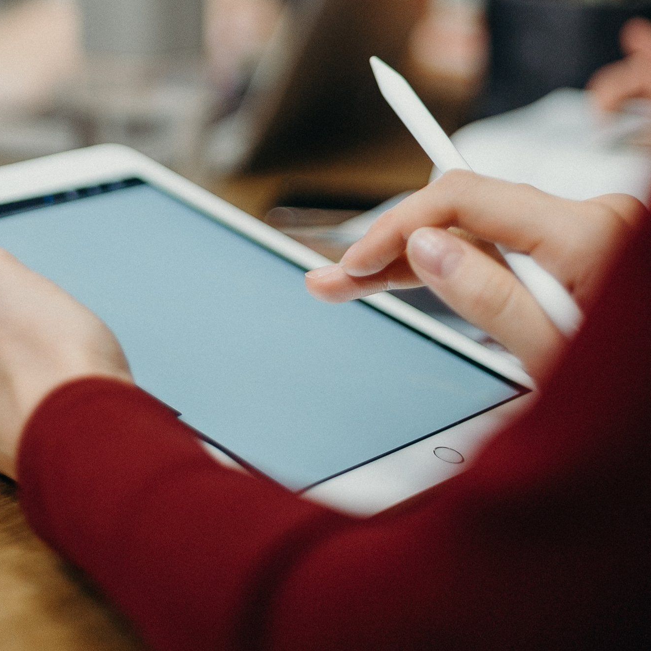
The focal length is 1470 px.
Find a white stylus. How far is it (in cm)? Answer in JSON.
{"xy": [456, 160], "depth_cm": 46.2}
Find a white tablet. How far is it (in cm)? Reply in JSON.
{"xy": [228, 325], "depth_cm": 48.1}
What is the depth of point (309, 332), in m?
0.49
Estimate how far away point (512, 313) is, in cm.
42.4
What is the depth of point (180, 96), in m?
0.74
